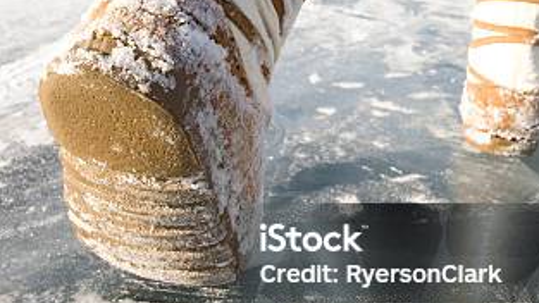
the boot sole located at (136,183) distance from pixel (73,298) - 13.9 centimetres
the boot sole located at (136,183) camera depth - 44.1 centimetres
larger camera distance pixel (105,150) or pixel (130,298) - pixel (130,298)
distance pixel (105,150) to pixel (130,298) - 14.2 centimetres
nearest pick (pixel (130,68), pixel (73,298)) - pixel (130,68)
